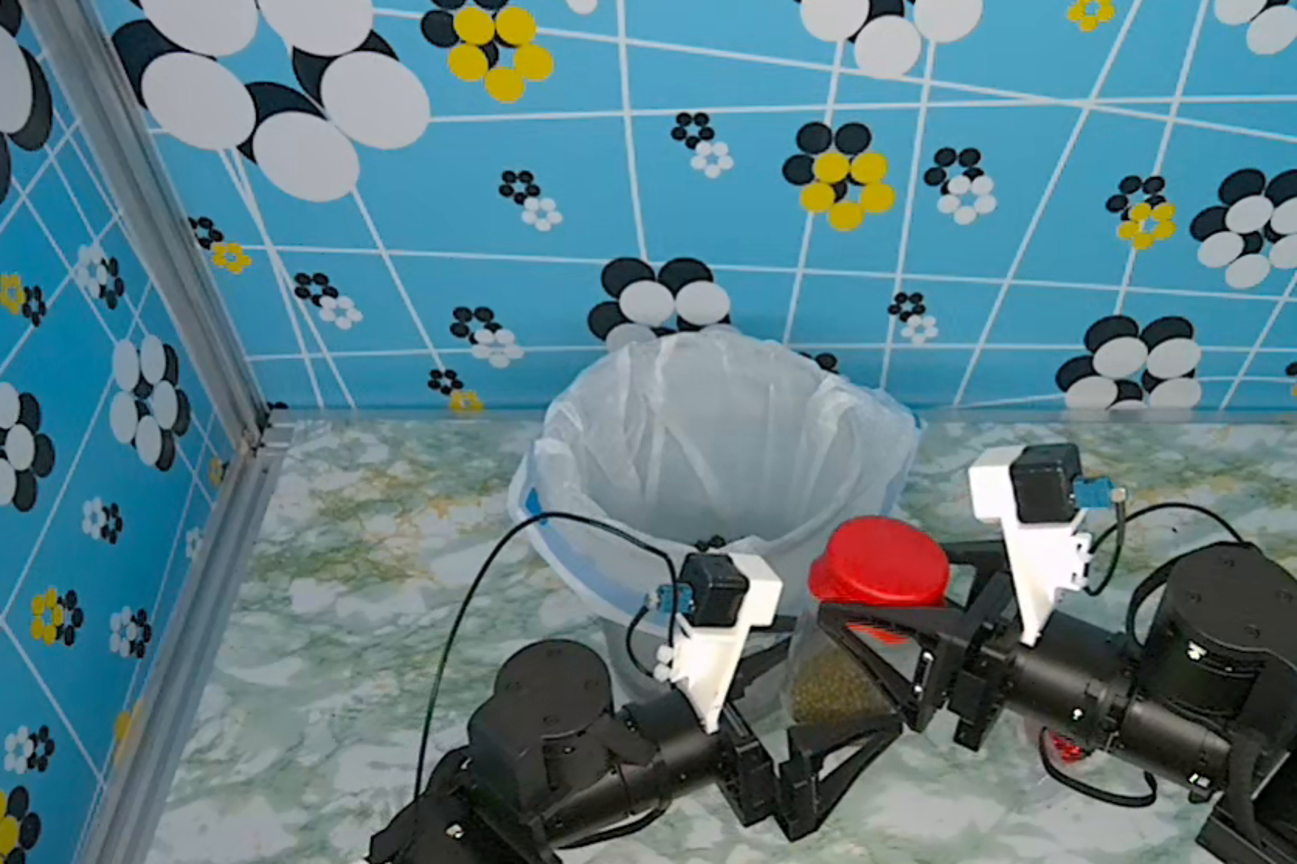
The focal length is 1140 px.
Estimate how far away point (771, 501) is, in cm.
100.4
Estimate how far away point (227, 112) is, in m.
0.993
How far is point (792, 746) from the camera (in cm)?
59.3
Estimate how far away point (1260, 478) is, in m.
1.180
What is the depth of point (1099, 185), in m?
1.054
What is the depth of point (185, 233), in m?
1.077
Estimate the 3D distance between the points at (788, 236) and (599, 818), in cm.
67.5
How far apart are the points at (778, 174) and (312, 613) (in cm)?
59.7
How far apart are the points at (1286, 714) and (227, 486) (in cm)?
108.5
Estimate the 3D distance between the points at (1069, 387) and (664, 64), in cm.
57.0
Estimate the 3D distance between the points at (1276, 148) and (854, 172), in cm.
37.4
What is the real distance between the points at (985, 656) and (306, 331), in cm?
89.6
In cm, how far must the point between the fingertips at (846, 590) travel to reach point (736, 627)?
6.8
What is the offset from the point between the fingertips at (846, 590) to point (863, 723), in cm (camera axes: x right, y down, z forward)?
0.9, 7.2, -0.3
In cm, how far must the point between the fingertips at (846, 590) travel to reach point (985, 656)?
10.5
